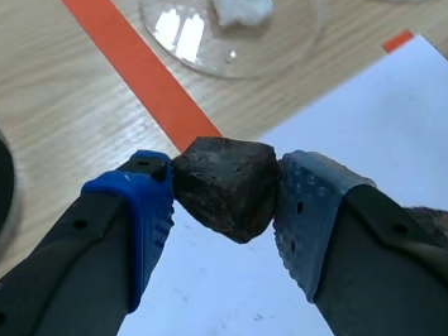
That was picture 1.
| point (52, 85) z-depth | 214 millimeters |
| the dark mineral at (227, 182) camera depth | 138 millimeters |
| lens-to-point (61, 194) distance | 194 millimeters |
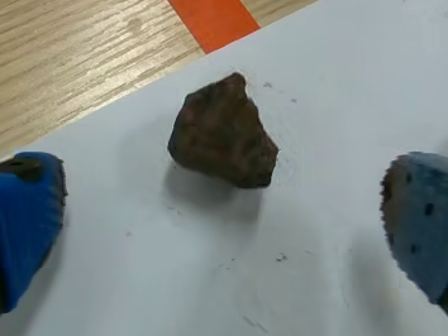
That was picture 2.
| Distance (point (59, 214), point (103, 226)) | 12 millimeters |
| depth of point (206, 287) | 120 millimeters |
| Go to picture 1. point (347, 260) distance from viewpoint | 117 millimeters |
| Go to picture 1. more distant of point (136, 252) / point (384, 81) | point (384, 81) |
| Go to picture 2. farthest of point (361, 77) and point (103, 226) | point (361, 77) |
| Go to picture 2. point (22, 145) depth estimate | 122 millimeters |
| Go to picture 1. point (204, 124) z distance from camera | 216 millimeters |
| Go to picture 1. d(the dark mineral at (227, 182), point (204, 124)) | 82 millimeters |
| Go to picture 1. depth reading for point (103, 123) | 210 millimeters |
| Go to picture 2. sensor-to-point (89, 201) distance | 121 millimeters |
